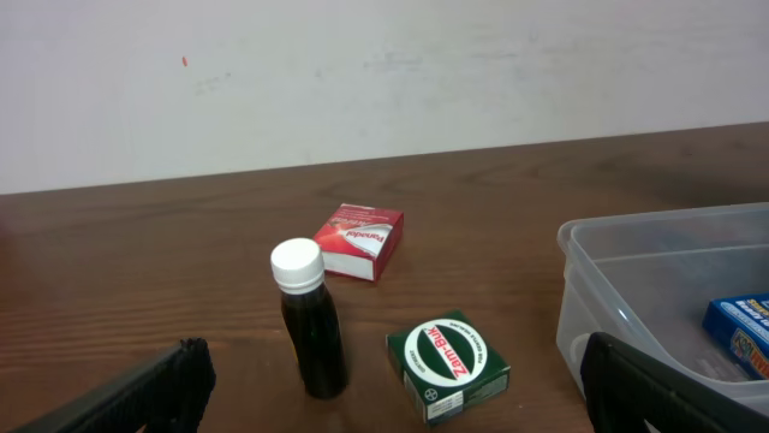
Check the distance from my fingertips to the red cardboard ActiFast carton at 356,238. (in centimetres)
=> 27.8 cm in a straight line.
Would the gripper have to move left or right to meet the blue pack at 735,322?
=> Should be right.
In the wrist view, how should the gripper be shifted to sit in line with the dark green carton at 452,371? (in centimetres)
=> Go 4.2 cm right and 12.7 cm down.
How much further along its pointing direction must the tool tip go to reach the level of the dark green carton at 452,371? (in centimetres)
=> Roughly 11.1 cm ahead of the tips.
What's the approach-axis offset to the blue pack at 735,322 from the fingertips? (in centimetres)
=> Looks like 13.3 cm.
